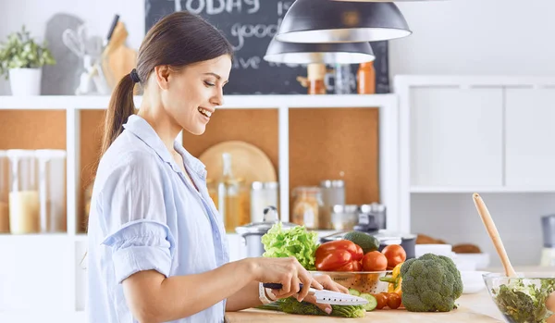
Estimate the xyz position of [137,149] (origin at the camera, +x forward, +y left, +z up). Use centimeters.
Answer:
(173, 29, 3)

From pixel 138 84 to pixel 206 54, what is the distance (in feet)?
0.97

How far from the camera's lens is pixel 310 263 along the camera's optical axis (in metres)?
2.39

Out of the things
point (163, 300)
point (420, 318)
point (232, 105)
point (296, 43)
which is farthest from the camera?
point (232, 105)

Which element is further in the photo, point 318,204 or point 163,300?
point 318,204

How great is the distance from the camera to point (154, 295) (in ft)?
5.41

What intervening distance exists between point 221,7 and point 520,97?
1.67m

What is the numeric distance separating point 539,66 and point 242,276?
11.3 feet

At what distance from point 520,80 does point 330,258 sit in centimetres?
240

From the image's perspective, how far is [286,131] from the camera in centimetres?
429

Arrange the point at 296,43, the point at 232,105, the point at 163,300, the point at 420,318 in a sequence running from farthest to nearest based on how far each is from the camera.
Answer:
the point at 232,105 → the point at 296,43 → the point at 420,318 → the point at 163,300

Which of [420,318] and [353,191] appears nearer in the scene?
[420,318]

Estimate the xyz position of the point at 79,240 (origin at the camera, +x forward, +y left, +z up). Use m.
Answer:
(4.24, 1.02, -0.40)

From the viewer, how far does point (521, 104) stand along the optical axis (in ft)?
14.2

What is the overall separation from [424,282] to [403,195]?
213 centimetres

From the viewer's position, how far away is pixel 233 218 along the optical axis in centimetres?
434

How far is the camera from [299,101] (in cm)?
425

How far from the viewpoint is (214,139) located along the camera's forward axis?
15.1 ft

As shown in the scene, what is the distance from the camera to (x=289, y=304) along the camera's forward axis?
222cm

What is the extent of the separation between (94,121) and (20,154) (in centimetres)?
44

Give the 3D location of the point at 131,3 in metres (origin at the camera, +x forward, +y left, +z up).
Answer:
(4.55, 0.80, 0.87)

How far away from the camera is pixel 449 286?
216 centimetres

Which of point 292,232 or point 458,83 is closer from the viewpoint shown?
point 292,232
